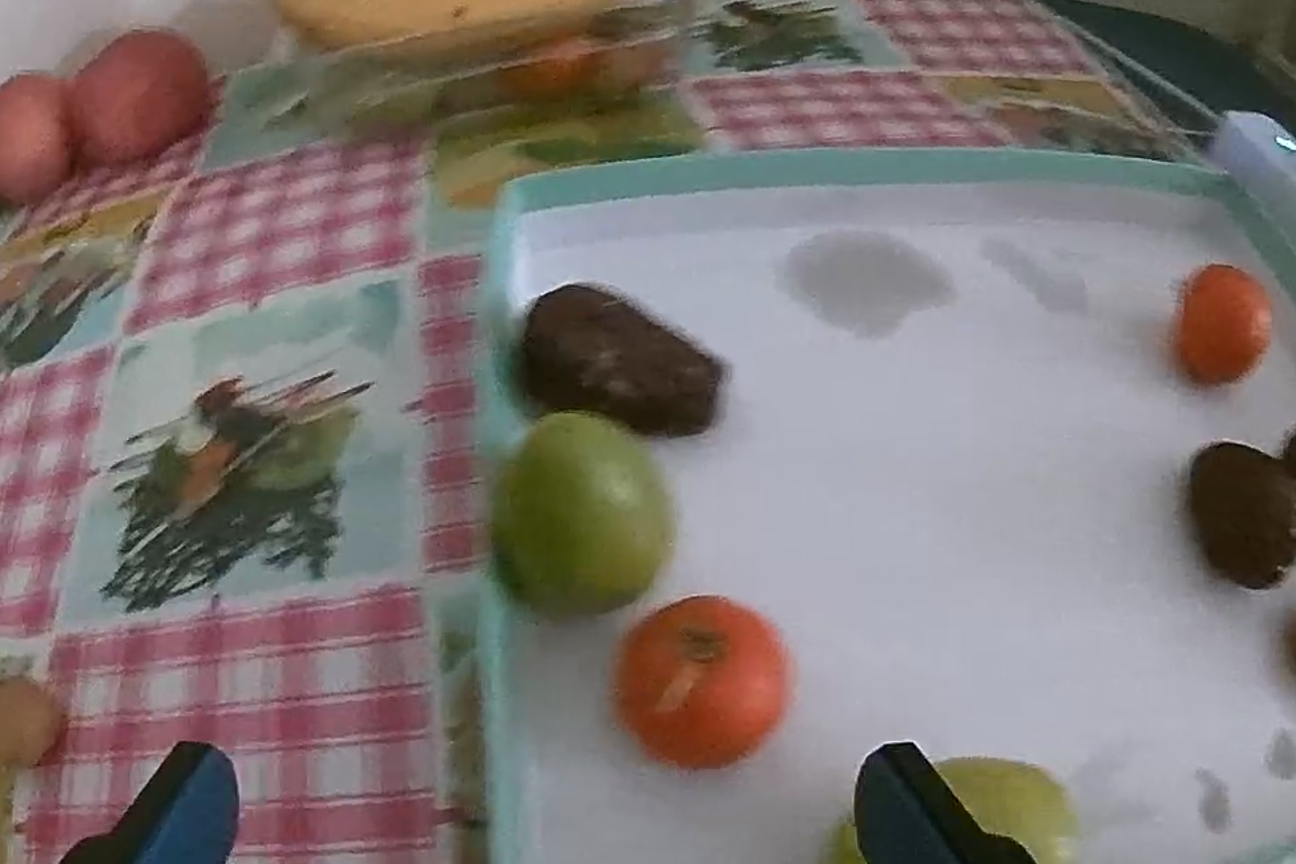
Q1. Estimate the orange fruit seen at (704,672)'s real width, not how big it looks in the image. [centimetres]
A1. Around 3.5 cm, I'd say.

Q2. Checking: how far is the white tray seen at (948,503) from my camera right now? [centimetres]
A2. I'd estimate 19.6 cm.

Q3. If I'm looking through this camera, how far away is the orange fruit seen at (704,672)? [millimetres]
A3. It's roughly 152 mm from the lens.

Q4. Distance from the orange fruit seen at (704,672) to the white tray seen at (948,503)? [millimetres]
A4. ~93 mm

